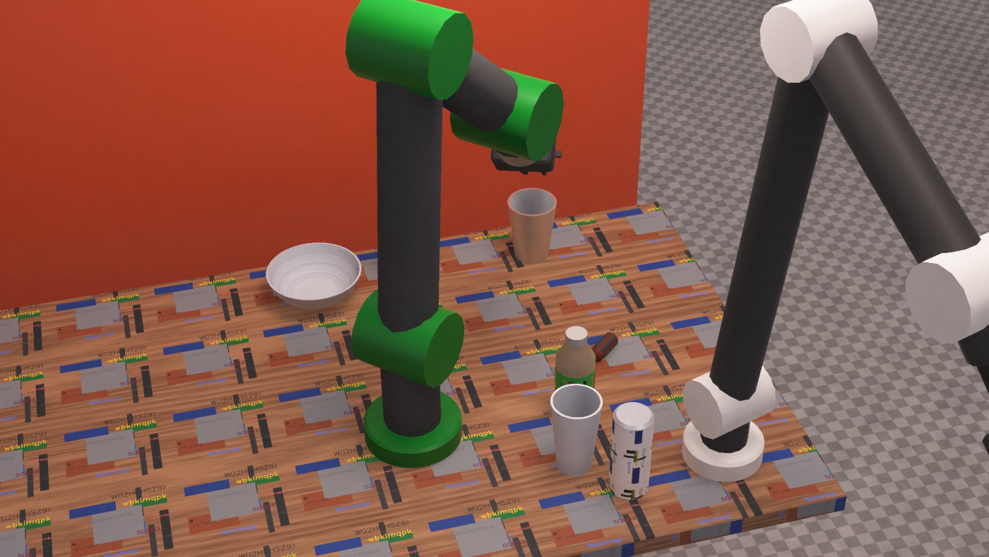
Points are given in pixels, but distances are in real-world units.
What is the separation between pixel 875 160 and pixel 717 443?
60.6 centimetres

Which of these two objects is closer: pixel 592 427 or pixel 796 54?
pixel 796 54

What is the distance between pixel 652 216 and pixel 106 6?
93.6 centimetres

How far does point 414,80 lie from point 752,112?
8.942ft

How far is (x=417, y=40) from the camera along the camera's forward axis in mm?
1657

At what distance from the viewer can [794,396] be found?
3.290 metres

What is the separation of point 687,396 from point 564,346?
0.184m

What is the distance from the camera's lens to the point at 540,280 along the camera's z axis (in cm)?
233.2

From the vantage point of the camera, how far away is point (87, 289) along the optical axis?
96.36 inches

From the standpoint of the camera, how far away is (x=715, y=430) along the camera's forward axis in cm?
192.3

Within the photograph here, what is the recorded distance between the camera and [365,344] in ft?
6.292

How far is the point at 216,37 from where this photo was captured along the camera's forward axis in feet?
7.353

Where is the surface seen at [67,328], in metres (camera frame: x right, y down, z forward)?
(-0.650, 0.076, 2.244)

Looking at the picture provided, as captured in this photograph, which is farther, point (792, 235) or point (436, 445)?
point (436, 445)

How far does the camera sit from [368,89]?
7.761 ft

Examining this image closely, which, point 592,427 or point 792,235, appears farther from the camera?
point 592,427

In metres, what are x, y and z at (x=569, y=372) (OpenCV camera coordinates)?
(0.103, 0.129, 2.017)
